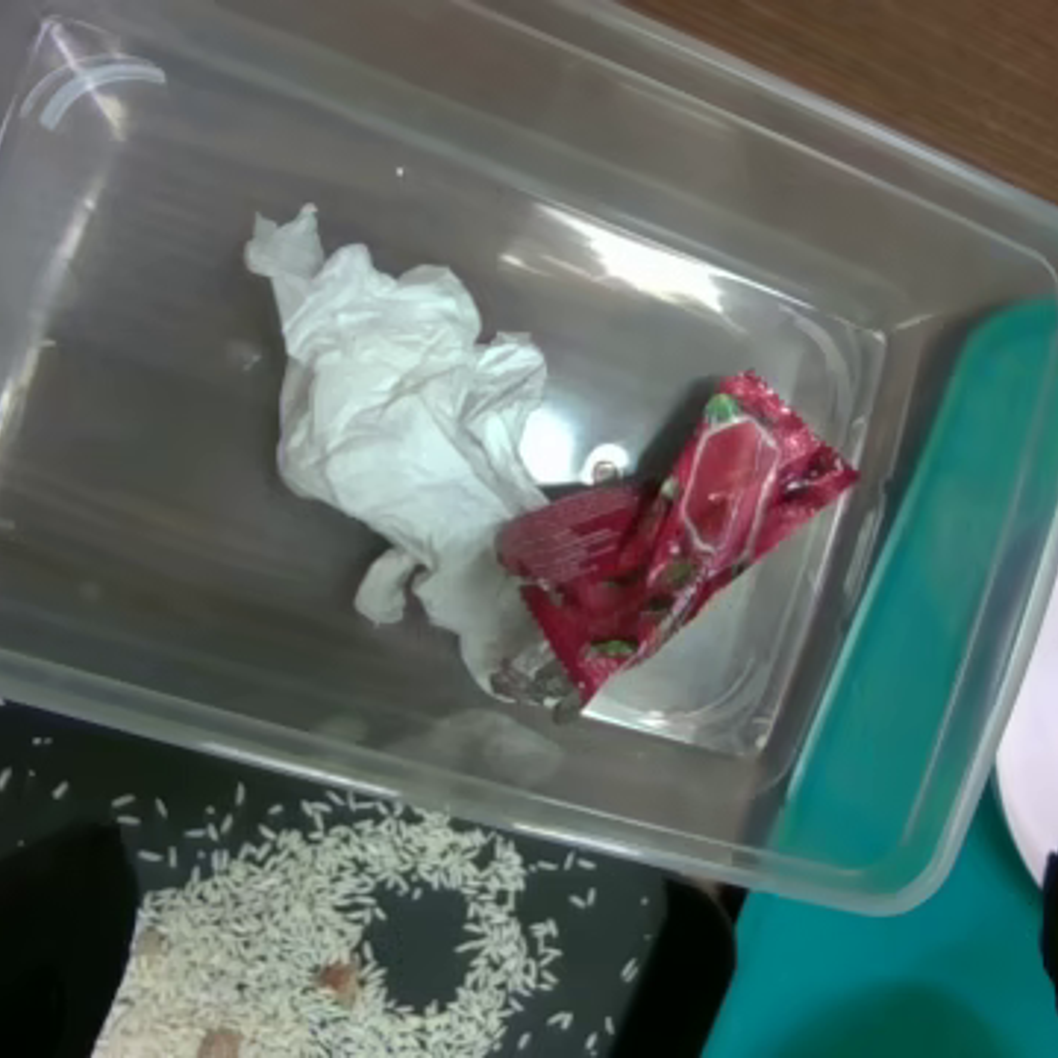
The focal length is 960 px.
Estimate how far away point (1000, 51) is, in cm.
35.5
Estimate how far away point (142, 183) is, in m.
0.298
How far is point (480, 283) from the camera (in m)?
0.319
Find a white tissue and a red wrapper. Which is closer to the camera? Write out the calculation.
White tissue: pixel (404, 407), depth ≈ 26.3 cm
Red wrapper: pixel (627, 553), depth ≈ 29.3 cm
Depths: 26.3 < 29.3
Closer to the camera: white tissue
